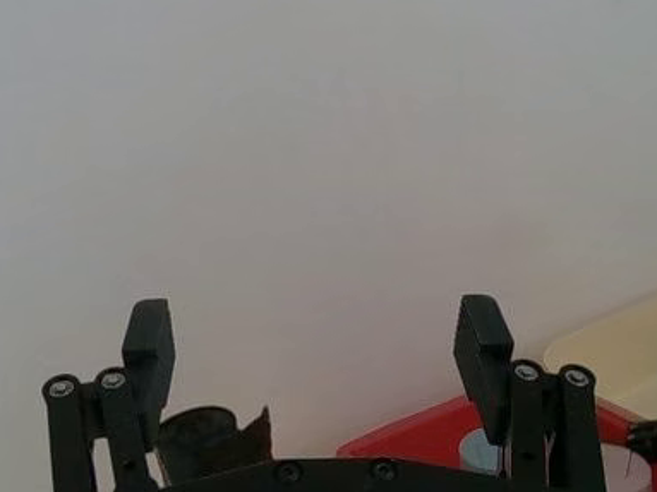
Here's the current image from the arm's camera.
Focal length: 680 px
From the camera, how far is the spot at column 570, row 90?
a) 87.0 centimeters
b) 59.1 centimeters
b)

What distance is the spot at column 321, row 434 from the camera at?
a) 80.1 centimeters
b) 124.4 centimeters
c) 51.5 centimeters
c)

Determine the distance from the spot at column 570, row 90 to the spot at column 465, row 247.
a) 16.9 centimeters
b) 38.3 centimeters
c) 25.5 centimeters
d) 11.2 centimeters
a)

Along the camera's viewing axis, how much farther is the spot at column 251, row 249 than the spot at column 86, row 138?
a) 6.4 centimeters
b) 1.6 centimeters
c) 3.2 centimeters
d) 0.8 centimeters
a)

